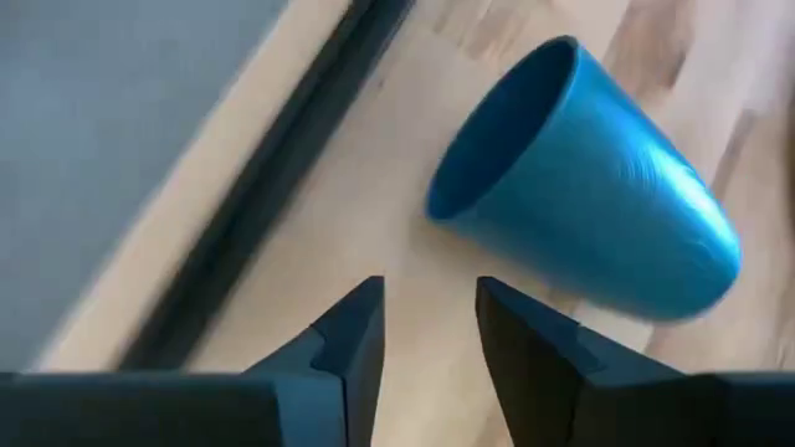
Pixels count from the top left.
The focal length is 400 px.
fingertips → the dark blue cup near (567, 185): 58 millimetres
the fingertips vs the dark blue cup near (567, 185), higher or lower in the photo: lower
